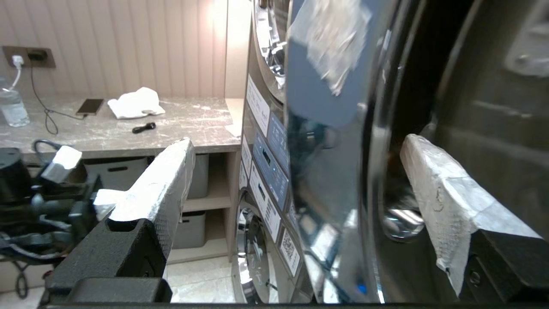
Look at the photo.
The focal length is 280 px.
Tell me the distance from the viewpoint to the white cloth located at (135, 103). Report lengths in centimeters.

126.5 cm from the camera.

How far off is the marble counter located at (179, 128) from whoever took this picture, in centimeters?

It's roughly 126.0 cm from the lens.

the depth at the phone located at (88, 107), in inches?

Estimated at 50.9 in.

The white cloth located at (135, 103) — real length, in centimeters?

20.8 cm.

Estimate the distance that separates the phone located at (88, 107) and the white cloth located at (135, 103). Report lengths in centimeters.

23.8 cm or so.

